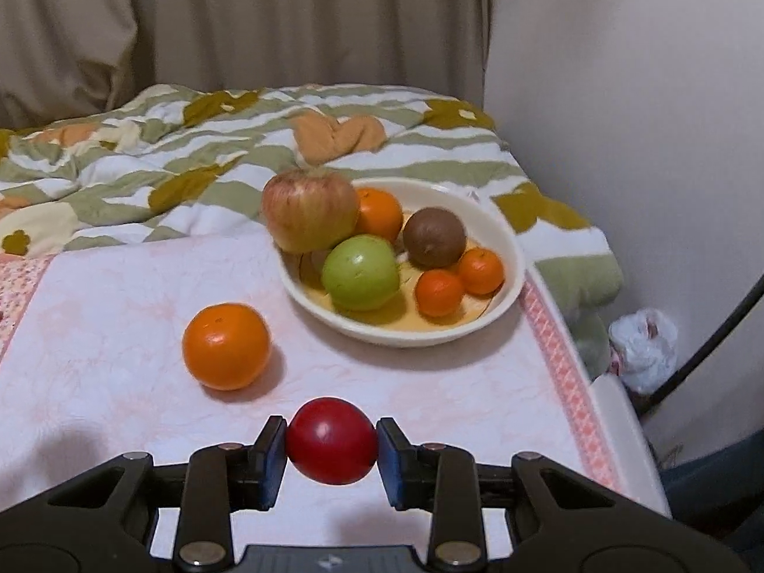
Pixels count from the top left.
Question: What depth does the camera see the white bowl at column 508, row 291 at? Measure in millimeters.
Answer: Roughly 303 millimeters

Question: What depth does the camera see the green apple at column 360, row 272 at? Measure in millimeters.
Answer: Roughly 297 millimeters

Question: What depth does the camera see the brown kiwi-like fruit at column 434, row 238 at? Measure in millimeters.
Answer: Roughly 333 millimeters

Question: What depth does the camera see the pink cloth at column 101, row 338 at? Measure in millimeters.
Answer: Roughly 324 millimeters

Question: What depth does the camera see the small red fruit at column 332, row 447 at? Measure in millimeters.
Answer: Roughly 126 millimeters

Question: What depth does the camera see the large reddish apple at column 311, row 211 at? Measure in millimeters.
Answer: Roughly 290 millimeters

